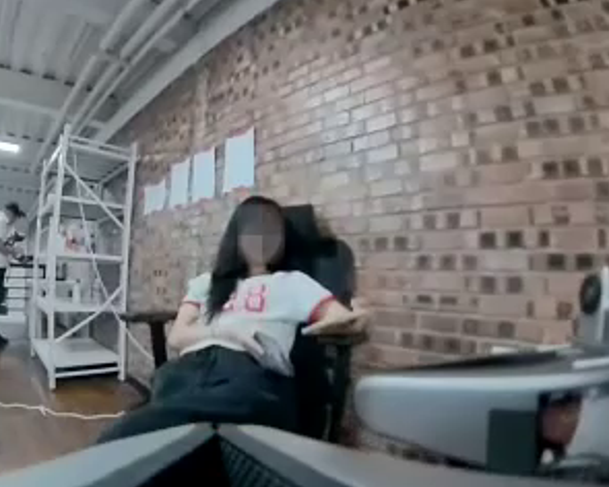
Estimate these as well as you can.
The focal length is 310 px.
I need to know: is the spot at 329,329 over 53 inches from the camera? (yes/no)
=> No
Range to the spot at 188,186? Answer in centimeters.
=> Approx. 169.0 centimeters
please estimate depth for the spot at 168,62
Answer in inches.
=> Approx. 79.9 inches
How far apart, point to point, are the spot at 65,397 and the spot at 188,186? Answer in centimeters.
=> Approx. 158.7 centimeters
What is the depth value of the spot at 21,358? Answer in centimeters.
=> Approx. 183.3 centimeters
